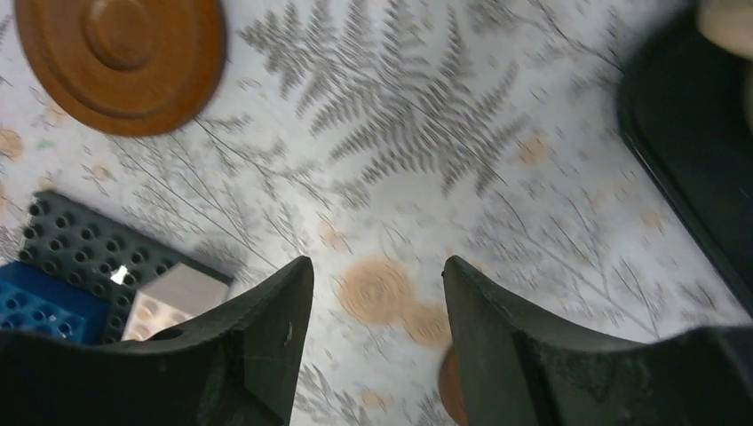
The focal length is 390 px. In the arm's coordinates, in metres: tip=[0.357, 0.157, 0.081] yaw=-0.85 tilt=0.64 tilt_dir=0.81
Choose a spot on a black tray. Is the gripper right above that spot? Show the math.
Black tray: at (683, 129)
Where the gripper would land: (389, 218)
Offset right in the image: about 0.153 m
Offset up in the image: about 0.050 m
Image right, in the arm's axes = (cos(yaw), sin(yaw)) = (cos(-0.85), sin(-0.85)) = (0.660, -0.751)
Image up, in the arm's axes = (-sin(yaw), cos(yaw)) = (0.751, 0.660)
Move = offset right * image right + offset up * image up = 0.153 * (0.660, -0.751) + 0.050 * (0.751, 0.660) = (0.139, -0.082) m
Target = tip + move = (0.357, 0.157) + (0.139, -0.082) = (0.496, 0.075) m
Length of the move = sqrt(0.139^2 + (-0.082)^2) = 0.161 m
Lined up (within 0.02 m)? 0.161 >= 0.02, so no
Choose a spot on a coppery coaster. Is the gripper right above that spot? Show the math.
Coppery coaster: at (126, 55)
Where the gripper would land: (389, 218)
Offset right in the image: about -0.140 m
Offset up in the image: about 0.091 m
Image right, in the arm's axes = (cos(yaw), sin(yaw)) = (cos(-0.85), sin(-0.85)) = (0.660, -0.751)
Image up, in the arm's axes = (-sin(yaw), cos(yaw)) = (0.751, 0.660)
Move = offset right * image right + offset up * image up = -0.140 * (0.660, -0.751) + 0.091 * (0.751, 0.660) = (-0.024, 0.165) m
Target = tip + move = (0.357, 0.157) + (-0.024, 0.165) = (0.333, 0.322) m
Length of the move = sqrt((-0.024)^2 + 0.165^2) = 0.167 m
Lined up (within 0.02 m)? 0.167 >= 0.02, so no
